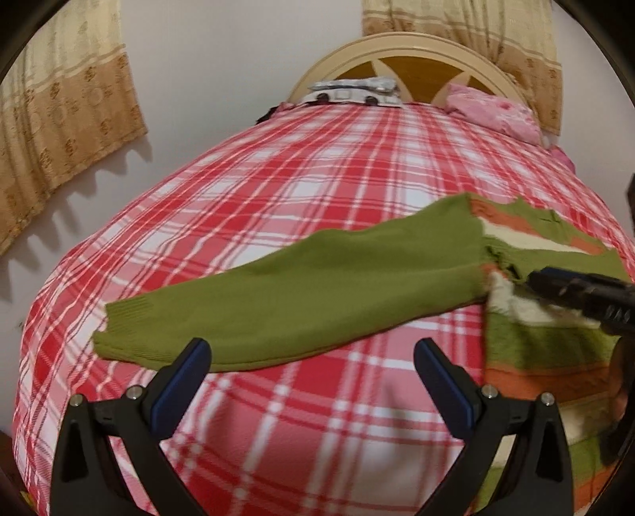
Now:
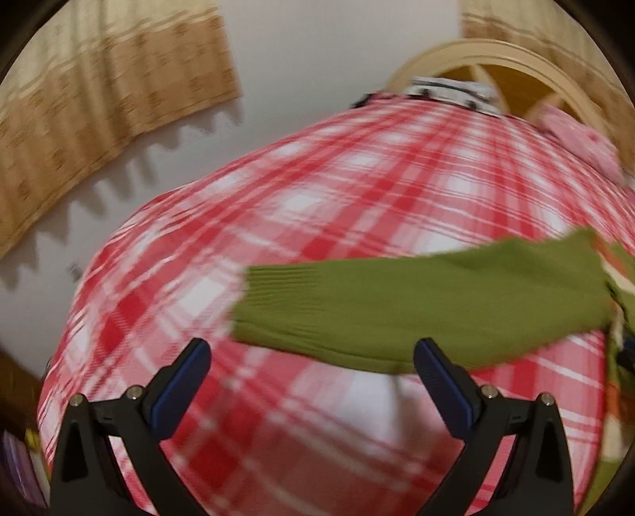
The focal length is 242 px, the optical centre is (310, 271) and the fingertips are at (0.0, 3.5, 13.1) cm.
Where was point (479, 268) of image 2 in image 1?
[280, 272]
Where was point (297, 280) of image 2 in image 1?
[133, 309]
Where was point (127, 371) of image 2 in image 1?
[53, 393]
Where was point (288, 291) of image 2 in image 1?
[127, 318]
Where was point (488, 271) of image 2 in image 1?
[288, 273]
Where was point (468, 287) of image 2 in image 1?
[256, 293]
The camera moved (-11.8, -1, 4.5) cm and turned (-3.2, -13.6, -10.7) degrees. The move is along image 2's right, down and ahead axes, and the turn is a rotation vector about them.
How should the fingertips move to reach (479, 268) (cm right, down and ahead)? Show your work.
Match in image 1: (280, 272)
Lens distortion: too large to triangulate
Depth by eye ~ 17.3 cm
Right of the camera ~ 14.6 cm
Down from the camera ~ -0.2 cm
Offset = (right, down, depth) - fingertips = (14.6, -0.2, 17.3) - (0.0, 3.5, 13.1) = (14.6, -3.7, 4.2) cm
If I closed now, would that point be between the fingertips? no
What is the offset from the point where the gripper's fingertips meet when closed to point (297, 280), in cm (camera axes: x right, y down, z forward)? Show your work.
Match in image 1: (133, 309)
Lens distortion: too large to triangulate
Depth by eye ~ 18.4 cm
Right of the camera = (x - centre x) * depth / focal length = (297 - 310) * 18.4 / 242 = -1.0 cm
Down from the camera = (y - centre y) * depth / focal length = (280 - 271) * 18.4 / 242 = 0.7 cm
Offset = (right, down, depth) - fingertips = (-1.0, 0.7, 18.4) - (0.0, 3.5, 13.1) = (-1.0, -2.8, 5.3) cm
If I closed now, would that point be between the fingertips? no
